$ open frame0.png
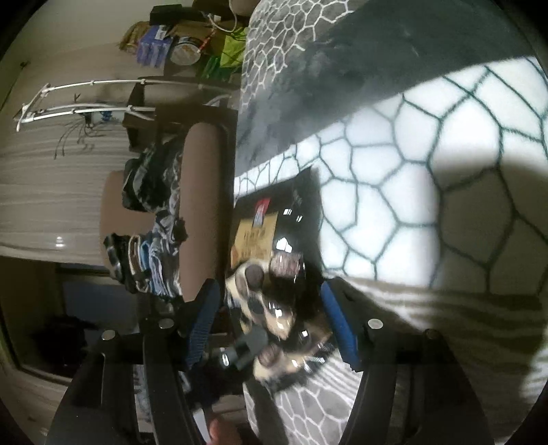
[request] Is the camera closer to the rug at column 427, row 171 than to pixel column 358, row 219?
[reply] Yep
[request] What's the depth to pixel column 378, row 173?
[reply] Roughly 9.4 centimeters
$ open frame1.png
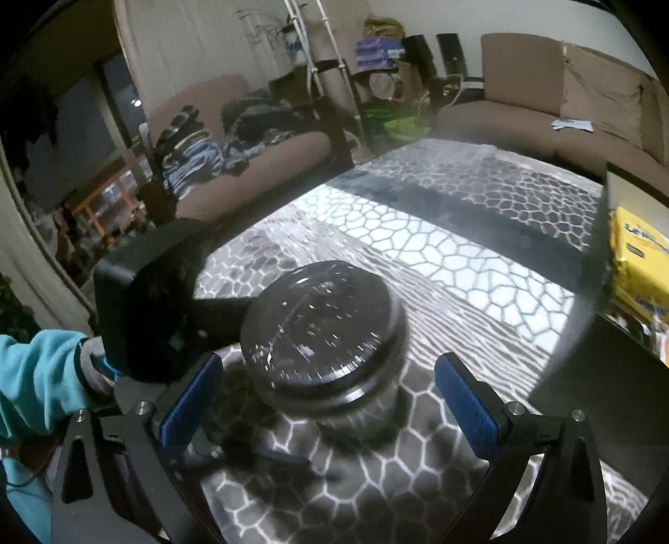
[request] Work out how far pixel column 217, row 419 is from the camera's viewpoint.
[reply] Roughly 22.5 centimeters
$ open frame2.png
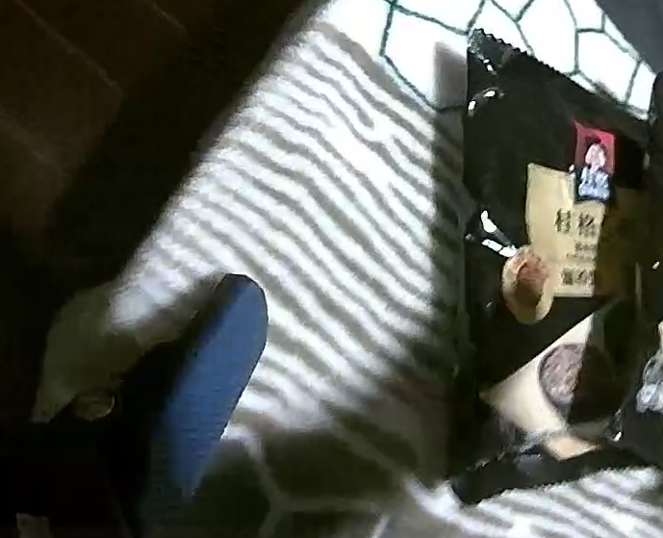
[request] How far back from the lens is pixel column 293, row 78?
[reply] Roughly 13.9 centimeters
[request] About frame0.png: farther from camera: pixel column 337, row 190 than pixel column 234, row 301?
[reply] Nope
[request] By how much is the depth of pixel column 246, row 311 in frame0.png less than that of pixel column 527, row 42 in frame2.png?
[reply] 2.4 centimeters
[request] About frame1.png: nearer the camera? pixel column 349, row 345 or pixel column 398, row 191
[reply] Pixel column 349, row 345
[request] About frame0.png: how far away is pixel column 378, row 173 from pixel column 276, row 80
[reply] Roughly 17.3 centimeters
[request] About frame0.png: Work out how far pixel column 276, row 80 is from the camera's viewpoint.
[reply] Roughly 19.0 centimeters
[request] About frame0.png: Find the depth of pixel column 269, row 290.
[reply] Roughly 13.9 centimeters
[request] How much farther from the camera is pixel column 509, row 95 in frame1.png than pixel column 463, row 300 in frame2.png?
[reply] 80.5 centimeters
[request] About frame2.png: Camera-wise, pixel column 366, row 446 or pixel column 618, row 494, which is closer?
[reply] Pixel column 366, row 446
